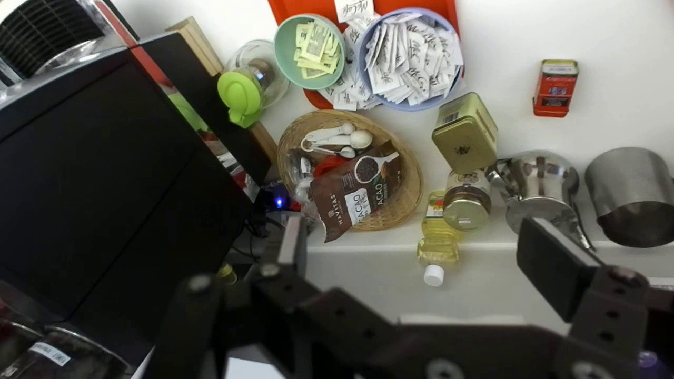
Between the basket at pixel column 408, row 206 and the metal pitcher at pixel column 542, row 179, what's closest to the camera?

metal pitcher

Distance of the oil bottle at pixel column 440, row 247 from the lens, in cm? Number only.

68.3

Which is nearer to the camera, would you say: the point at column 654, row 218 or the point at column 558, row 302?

point at column 558, row 302

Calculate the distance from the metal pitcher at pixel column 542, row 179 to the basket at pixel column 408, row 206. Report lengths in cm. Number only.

24.0

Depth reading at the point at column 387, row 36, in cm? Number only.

53.4

